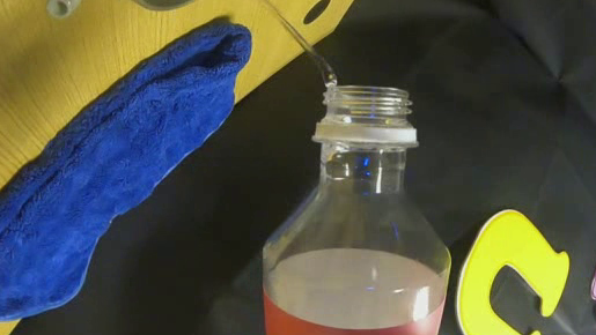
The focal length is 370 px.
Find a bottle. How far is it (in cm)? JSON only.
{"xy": [355, 263], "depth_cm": 8.7}
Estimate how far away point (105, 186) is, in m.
0.261
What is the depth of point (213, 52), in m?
0.290
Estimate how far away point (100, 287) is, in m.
0.373
